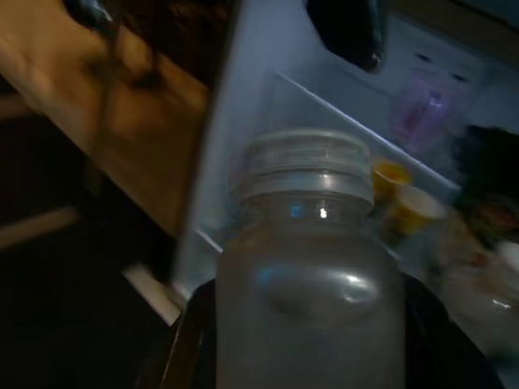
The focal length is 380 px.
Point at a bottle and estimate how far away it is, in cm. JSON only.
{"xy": [311, 354], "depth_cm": 7.4}
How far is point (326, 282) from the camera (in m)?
0.076
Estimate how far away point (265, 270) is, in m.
0.078
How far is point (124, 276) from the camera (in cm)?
94.8
